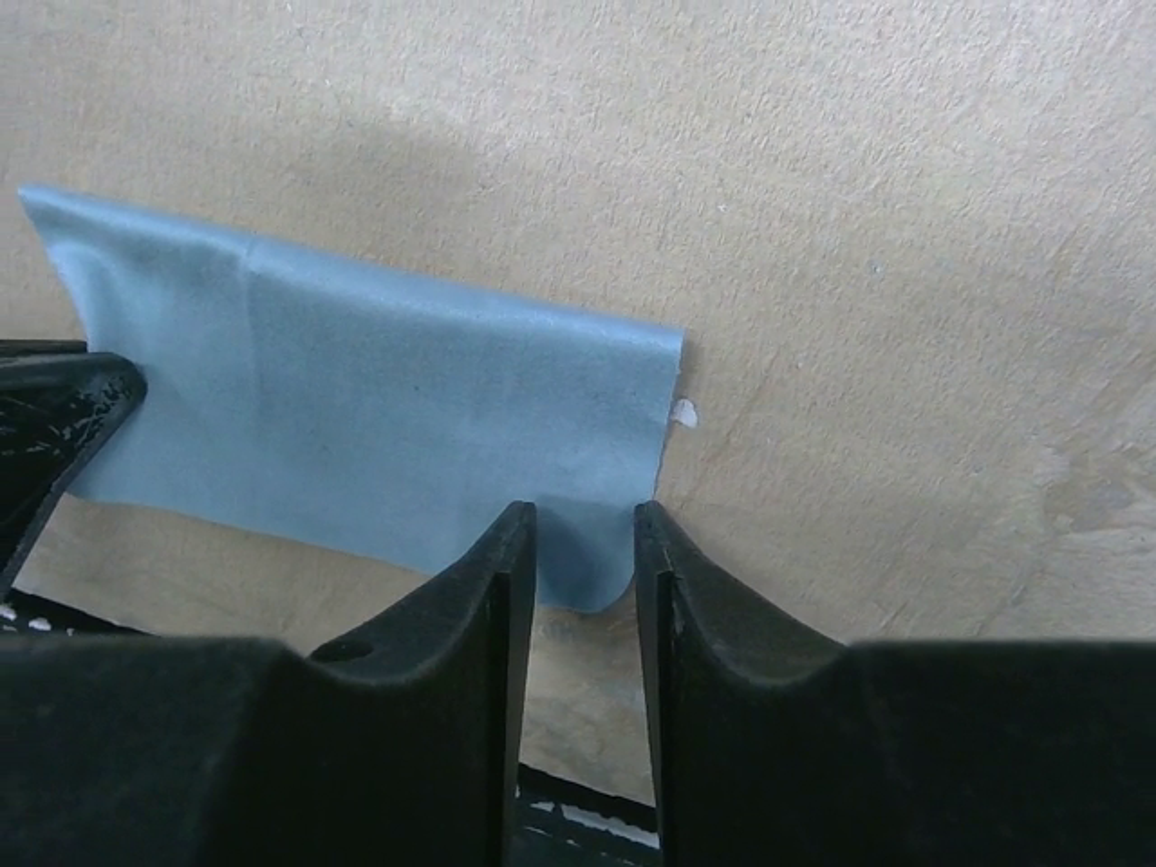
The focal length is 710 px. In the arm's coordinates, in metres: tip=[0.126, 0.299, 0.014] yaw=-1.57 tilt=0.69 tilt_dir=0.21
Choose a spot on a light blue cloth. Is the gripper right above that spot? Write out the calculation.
Light blue cloth: at (344, 405)
Where the gripper would land: (588, 512)
Gap right in the image ≈ -0.053 m
Gap up in the image ≈ 0.023 m
Image right, in the arm's axes = (cos(yaw), sin(yaw)) = (cos(-1.57), sin(-1.57)) = (0.001, -1.000)
Image up, in the arm's axes = (-sin(yaw), cos(yaw)) = (1.000, 0.001)
Move = gap right × image right + gap up × image up = -0.053 × (0.001, -1.000) + 0.023 × (1.000, 0.001) = (0.023, 0.053) m
New position = tip + move = (0.126, 0.299) + (0.023, 0.053) = (0.149, 0.352) m
Distance to move = √(0.023² + 0.053²) = 0.058 m
Lined up (within 0.02 m)? 0.058 ≥ 0.02, so no
